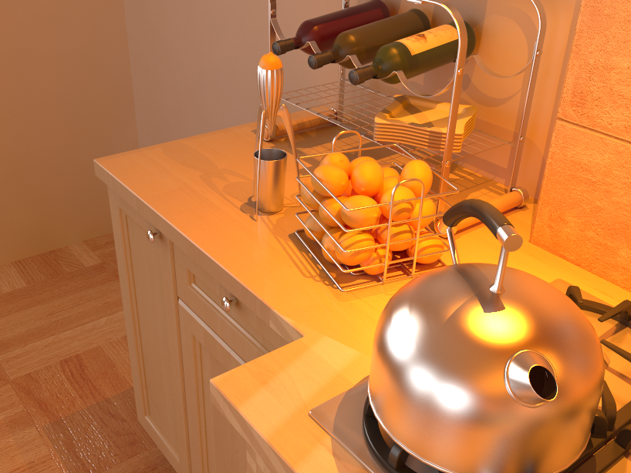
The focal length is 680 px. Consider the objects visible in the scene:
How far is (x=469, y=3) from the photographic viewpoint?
4.32ft

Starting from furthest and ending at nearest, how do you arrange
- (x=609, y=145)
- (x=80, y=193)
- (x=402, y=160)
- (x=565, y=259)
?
(x=80, y=193) → (x=402, y=160) → (x=565, y=259) → (x=609, y=145)

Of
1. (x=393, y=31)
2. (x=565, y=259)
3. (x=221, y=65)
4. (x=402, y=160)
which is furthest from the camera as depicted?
(x=221, y=65)

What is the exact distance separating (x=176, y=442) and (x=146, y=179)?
66 centimetres

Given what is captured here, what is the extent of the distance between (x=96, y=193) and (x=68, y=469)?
4.23 ft

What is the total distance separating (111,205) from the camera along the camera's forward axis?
1.48 meters

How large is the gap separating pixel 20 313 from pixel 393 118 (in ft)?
5.64

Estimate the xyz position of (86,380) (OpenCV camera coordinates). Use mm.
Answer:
(-713, 447, 2111)

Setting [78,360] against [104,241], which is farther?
[104,241]

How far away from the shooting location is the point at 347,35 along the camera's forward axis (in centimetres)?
128

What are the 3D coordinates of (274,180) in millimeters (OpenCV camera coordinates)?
(-73, -98, 1202)

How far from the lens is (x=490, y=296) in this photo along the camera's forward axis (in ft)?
2.27

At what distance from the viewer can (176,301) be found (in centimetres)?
134

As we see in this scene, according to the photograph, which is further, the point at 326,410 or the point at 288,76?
the point at 288,76

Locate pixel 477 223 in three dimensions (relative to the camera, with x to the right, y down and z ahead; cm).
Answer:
(29, -2, 123)

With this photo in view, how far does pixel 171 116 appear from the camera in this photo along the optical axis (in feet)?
8.19

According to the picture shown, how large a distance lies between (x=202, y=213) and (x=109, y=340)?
123 cm

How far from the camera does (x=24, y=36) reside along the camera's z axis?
2370mm

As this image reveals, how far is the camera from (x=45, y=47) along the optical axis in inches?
95.7

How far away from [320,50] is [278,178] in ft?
1.08

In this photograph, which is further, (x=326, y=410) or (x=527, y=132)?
(x=527, y=132)

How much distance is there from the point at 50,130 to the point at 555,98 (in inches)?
77.3

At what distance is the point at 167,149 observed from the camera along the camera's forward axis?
1483 millimetres
